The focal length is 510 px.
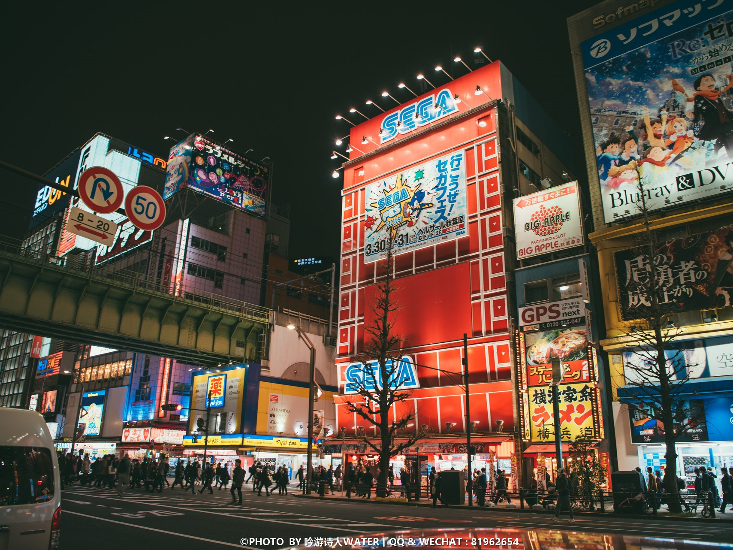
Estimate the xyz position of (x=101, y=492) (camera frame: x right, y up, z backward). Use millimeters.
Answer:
(-12821, -10536, -25290)

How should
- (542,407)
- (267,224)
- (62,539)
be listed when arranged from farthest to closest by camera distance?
1. (267,224)
2. (542,407)
3. (62,539)

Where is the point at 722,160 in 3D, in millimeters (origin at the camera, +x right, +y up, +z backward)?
(18354, 5904, -26098)

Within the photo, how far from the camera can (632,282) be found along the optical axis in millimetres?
27640

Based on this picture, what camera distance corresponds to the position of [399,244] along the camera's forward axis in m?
40.6

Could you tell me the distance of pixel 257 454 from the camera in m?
48.2

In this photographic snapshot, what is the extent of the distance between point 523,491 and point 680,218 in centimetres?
1627

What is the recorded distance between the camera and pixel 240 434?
43.8 metres

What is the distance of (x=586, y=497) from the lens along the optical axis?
21.0m

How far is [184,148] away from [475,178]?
141 ft

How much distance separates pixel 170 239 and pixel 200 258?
4.59 metres

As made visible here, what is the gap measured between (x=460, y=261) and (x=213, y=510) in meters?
24.3

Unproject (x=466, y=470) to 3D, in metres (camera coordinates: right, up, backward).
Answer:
(6.18, -12.08, -31.63)

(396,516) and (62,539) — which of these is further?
(396,516)

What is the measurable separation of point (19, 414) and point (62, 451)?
1764 inches

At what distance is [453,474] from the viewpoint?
80.6 ft

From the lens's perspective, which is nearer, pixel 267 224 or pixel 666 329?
pixel 666 329

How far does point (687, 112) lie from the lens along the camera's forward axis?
91.2 feet

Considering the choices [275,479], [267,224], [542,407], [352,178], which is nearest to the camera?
[542,407]

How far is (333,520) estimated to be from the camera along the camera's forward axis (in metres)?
14.3

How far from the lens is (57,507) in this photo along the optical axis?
23.2 feet

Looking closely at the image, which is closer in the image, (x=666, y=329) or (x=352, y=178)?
(x=666, y=329)

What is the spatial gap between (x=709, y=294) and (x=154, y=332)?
3358 centimetres
